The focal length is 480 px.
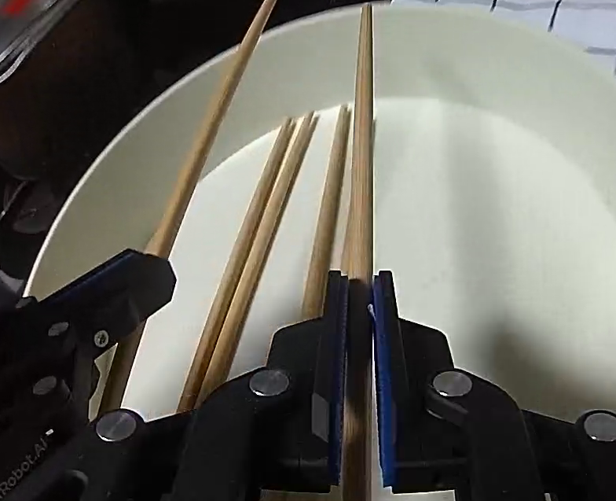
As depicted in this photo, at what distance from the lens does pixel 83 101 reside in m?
0.29

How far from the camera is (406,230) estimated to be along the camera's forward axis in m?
0.22

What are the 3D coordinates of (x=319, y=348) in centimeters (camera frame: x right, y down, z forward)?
(0.2, 1.9, 9.3)

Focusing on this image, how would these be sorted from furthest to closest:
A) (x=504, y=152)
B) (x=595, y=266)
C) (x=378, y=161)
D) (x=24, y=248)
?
(x=24, y=248)
(x=378, y=161)
(x=504, y=152)
(x=595, y=266)

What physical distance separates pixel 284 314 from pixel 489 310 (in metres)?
0.09

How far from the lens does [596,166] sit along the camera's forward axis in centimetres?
17.3

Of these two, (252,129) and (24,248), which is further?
(24,248)

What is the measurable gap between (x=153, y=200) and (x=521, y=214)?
0.677ft

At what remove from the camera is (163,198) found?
0.941ft

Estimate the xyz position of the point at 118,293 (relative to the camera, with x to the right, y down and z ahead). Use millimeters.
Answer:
(-58, 14, 140)

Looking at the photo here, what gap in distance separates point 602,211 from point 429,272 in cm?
8.0

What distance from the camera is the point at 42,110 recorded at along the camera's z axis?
10.78 inches

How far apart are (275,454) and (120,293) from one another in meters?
0.09

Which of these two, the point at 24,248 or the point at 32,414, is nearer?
the point at 32,414

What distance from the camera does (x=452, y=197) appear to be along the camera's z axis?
21.5 cm

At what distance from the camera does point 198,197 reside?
28.9cm

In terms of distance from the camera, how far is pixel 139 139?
26.2 cm

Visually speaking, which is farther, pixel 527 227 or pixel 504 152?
pixel 504 152

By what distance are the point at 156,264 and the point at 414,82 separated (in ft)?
0.55

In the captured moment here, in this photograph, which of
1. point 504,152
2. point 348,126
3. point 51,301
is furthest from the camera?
point 348,126

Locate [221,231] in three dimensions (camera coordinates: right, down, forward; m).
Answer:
(-0.048, -0.010, 0.267)

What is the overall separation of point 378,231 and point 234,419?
16.0 cm

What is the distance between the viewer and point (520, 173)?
8.05 inches
